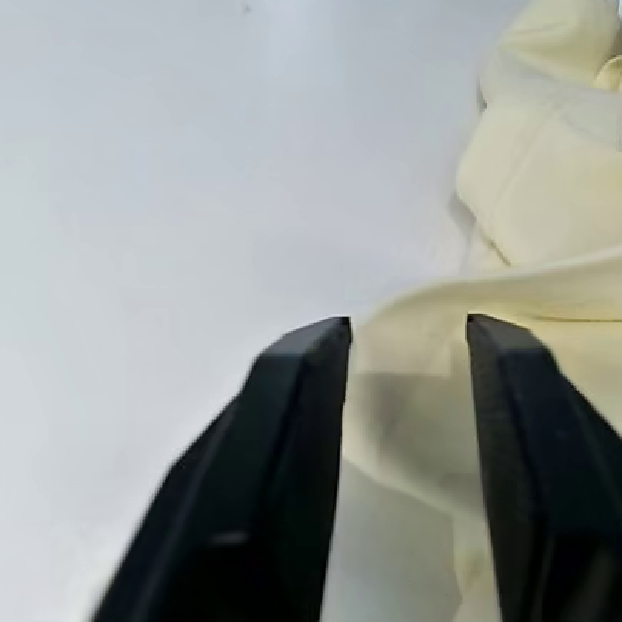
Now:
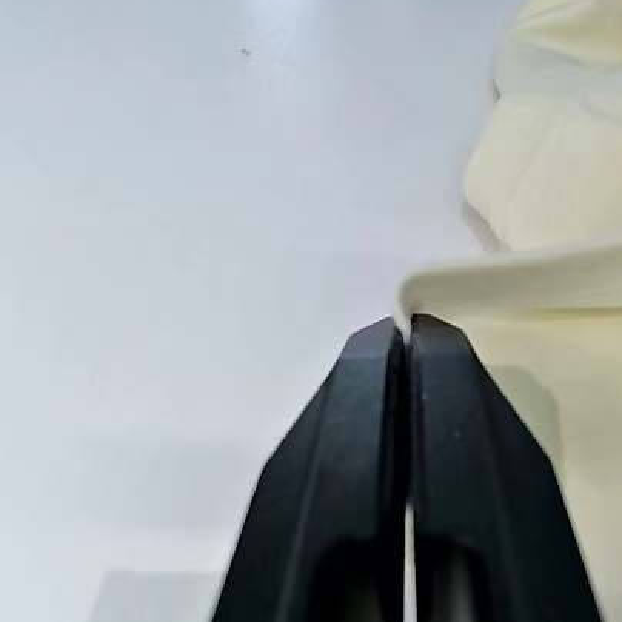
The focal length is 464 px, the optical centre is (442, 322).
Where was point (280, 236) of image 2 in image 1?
[252, 173]
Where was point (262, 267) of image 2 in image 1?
[229, 197]
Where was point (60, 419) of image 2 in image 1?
[11, 292]
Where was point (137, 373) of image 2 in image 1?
[92, 266]
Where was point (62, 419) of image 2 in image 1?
[12, 293]
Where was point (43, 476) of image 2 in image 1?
out of view
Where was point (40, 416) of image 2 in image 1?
out of view
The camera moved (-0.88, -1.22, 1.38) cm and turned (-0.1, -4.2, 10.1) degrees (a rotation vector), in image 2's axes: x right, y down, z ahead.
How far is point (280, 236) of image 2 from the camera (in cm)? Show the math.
In image 1: (252, 173)
Lens distortion: small
Corrected for the turn = (252, 173) rotated by (0.1, 4.2, -10.1) degrees = (268, 208)
Shift in y = 208 − 236 = -28 px
Pixels from centre = 208 − 322 = -114 px
Depth = (focal length × move down − pixels from centre × move ahead) ÷ shift = (464 × (-1.22) − (-114) × 1.38) ÷ (-28) = (-566.08 − (-157.32)) ÷ (-28) = -408.76 ÷ (-28) = 14.6 cm
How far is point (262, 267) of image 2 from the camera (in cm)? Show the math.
In image 1: (229, 197)
Lens distortion: small
Corrected for the turn = (229, 197) rotated by (0.1, 4.2, -10.1) degrees = (251, 235)
Shift in y = 235 − 267 = -32 px
Pixels from centre = 235 − 322 = -87 px
Depth = (focal length × move down − pixels from centre × move ahead) ÷ shift = (464 × (-1.22) − (-87) × 1.38) ÷ (-32) = (-566.08 − (-120.06)) ÷ (-32) = -446.02 ÷ (-32) = 13.9 cm
